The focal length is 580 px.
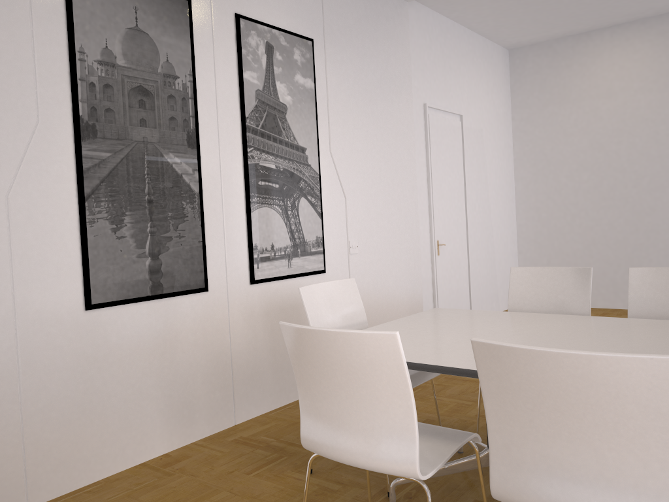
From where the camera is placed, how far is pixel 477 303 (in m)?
6.96

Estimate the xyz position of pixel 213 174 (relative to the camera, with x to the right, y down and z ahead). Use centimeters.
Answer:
(-76, -40, 361)

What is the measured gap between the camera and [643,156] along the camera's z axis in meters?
6.99

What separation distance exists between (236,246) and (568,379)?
2.67 metres

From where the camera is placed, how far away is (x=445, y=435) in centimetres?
206

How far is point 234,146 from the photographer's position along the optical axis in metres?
3.75

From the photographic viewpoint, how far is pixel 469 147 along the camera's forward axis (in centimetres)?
688

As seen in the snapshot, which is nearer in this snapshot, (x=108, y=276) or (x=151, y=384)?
(x=108, y=276)

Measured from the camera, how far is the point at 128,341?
10.2ft

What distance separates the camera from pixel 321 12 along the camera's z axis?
450cm

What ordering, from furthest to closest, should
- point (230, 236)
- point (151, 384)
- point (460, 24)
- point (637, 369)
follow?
point (460, 24) → point (230, 236) → point (151, 384) → point (637, 369)

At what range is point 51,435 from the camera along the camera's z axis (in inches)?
110

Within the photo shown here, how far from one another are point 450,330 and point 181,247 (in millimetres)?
1633

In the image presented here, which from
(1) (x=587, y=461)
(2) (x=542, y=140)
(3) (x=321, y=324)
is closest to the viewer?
(1) (x=587, y=461)

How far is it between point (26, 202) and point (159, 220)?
72cm

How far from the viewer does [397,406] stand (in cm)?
176

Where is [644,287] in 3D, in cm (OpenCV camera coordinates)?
(165, 26, 309)

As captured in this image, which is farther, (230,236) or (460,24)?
(460,24)

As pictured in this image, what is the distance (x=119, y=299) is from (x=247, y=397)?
1.16 m

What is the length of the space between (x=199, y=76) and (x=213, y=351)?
5.54ft

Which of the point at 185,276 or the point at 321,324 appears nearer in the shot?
the point at 321,324

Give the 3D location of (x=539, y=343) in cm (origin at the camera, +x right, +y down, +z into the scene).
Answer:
(83, 42, 234)

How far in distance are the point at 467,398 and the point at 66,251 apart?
2.72m
